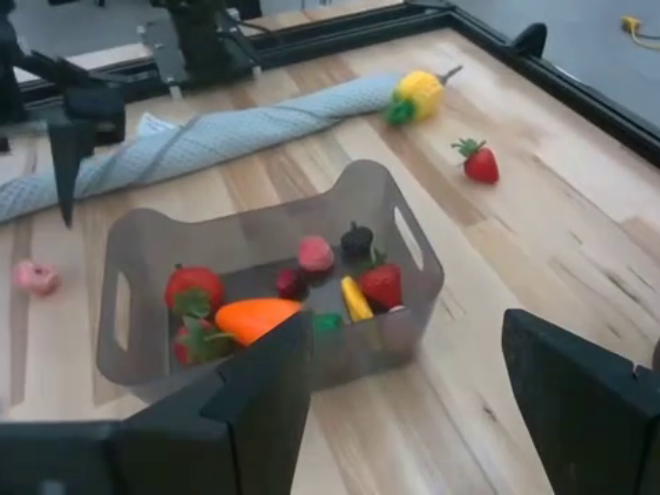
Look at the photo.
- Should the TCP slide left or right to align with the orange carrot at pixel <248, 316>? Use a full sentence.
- Relative to the end effector, the orange carrot at pixel <248, 316> falls on the left.
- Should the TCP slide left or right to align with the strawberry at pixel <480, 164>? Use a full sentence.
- Relative to the end effector, the strawberry at pixel <480, 164> falls on the right.
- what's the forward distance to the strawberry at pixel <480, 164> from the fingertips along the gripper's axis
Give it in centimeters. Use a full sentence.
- Moving straight along its axis, the tool tip reaches the level of the strawberry at pixel <480, 164> after 33.0 centimeters.
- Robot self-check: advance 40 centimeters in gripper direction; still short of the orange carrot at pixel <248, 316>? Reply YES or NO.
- NO
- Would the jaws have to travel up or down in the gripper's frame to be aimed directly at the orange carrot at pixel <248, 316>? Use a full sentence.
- In the tool frame, the vertical direction toward the orange carrot at pixel <248, 316> is down.
